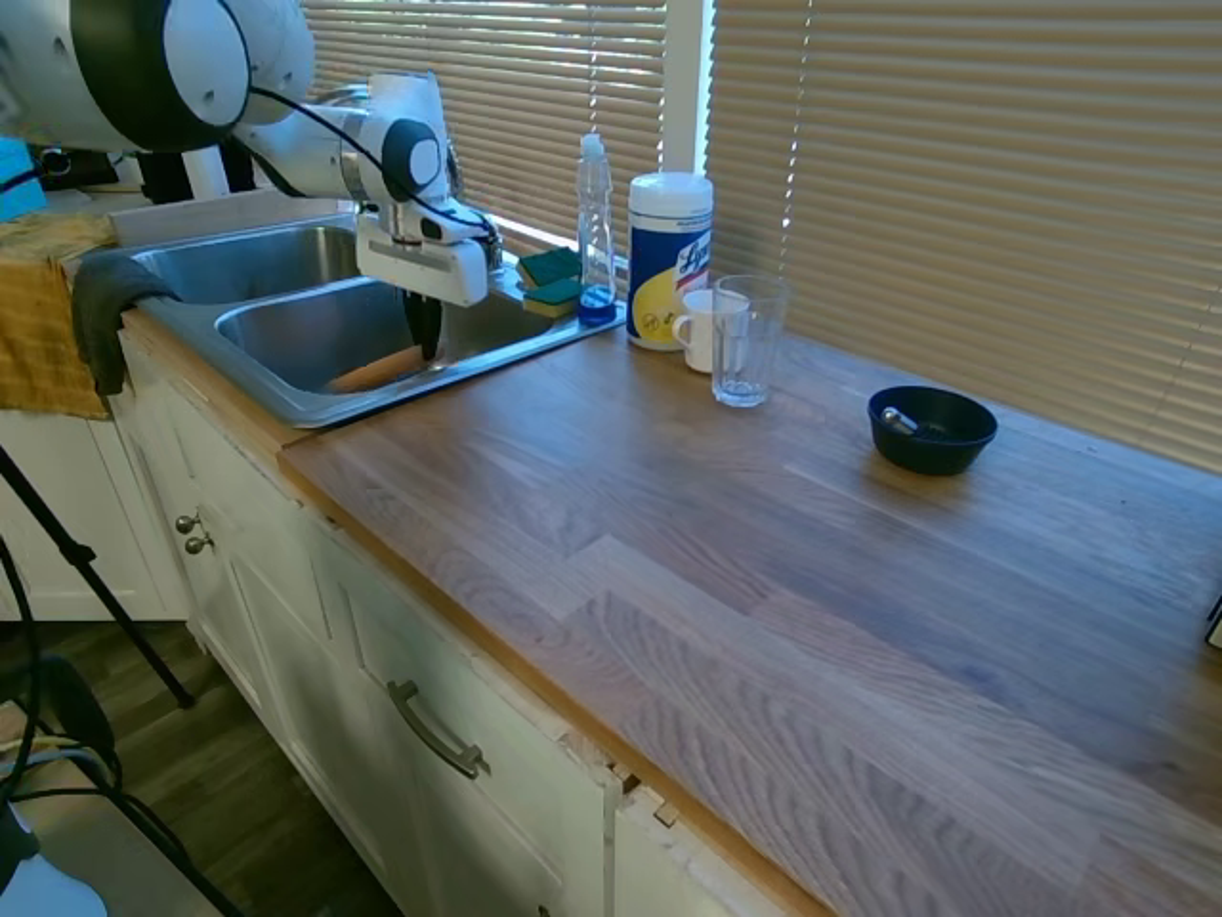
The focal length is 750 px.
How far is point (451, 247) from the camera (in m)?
0.887
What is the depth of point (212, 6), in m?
0.409
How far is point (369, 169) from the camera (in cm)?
77.5
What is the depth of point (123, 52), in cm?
38.3
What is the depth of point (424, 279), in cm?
94.3
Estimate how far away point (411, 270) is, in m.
0.950
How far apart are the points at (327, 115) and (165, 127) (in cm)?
40.9
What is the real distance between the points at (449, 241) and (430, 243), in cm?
3.4
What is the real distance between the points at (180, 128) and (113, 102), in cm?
3.2
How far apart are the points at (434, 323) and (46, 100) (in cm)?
59.5
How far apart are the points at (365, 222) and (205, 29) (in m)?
0.573
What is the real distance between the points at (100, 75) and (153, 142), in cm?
4.1
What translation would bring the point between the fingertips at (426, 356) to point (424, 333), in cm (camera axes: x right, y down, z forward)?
0.6, -2.6, -3.3
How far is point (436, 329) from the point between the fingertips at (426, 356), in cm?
4.4
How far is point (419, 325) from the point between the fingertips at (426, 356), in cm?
4.7
